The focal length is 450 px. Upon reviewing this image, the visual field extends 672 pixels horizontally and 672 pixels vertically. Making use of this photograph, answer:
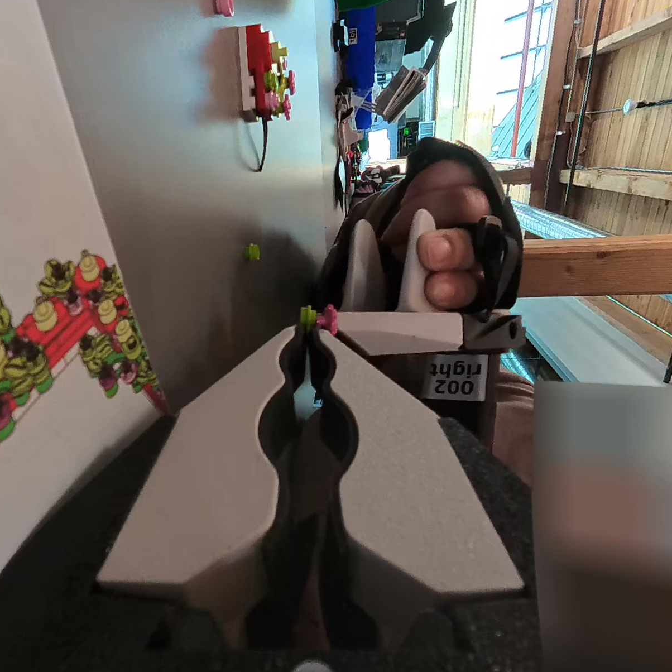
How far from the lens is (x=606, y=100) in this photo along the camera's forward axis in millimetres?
5495

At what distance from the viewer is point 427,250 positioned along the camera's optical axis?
0.185 m

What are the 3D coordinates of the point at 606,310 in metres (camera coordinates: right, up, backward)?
(2.755, 0.223, -4.892)

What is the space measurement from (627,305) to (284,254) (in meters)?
5.484

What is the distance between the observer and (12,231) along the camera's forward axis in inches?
2.59

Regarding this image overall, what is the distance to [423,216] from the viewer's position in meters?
0.192

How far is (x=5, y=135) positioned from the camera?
66 mm

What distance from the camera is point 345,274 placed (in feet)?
0.921

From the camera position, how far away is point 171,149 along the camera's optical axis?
0.417 feet

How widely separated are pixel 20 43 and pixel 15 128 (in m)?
0.014

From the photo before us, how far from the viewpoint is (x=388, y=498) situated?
0.076 metres

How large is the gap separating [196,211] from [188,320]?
1.41 inches

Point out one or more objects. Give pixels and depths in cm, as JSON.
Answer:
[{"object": "grey table", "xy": [148, 85], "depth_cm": 11.6}, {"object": "loose green stud", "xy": [252, 251], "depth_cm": 19.9}]

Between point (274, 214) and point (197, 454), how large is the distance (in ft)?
0.667

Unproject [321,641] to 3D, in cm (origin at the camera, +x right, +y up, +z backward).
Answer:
(-0.8, -14.2, -19.4)
